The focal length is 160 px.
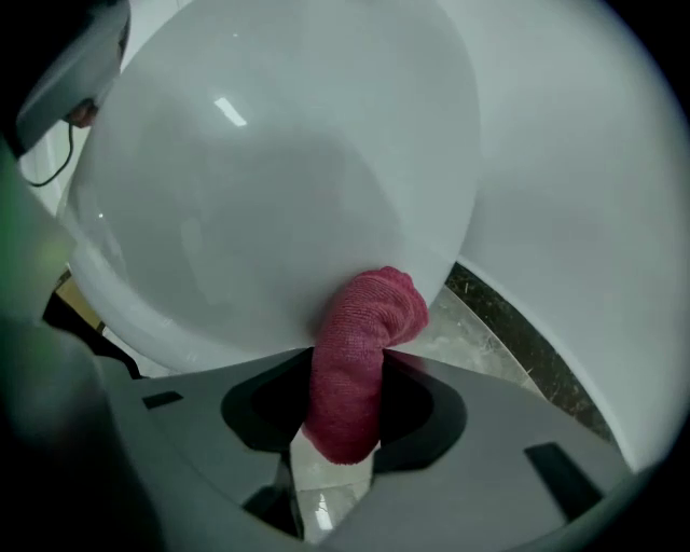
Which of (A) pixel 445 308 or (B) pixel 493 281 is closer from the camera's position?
(B) pixel 493 281

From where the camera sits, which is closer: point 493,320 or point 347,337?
point 347,337

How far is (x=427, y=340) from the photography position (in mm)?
344

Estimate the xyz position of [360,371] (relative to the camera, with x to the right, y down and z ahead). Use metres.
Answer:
(0.006, 0.045, 0.067)

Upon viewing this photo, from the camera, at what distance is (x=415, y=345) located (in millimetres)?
339

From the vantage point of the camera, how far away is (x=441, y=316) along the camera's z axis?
38.5 centimetres

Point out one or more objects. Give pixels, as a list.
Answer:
- toilet bowl [271, 195]
- wall [582, 217]

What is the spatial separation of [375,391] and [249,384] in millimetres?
56

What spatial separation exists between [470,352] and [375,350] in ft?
1.217

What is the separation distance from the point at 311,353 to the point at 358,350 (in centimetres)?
3.1

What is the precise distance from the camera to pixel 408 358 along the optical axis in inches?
2.86

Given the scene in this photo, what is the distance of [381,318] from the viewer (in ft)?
0.259

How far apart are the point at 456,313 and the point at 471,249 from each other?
0.170 m

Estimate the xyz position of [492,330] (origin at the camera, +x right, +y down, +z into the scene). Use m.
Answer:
(0.358, 0.143, 0.309)

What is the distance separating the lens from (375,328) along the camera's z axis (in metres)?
0.076

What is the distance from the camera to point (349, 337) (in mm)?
73

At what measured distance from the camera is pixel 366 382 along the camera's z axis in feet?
0.218

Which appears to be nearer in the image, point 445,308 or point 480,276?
point 480,276
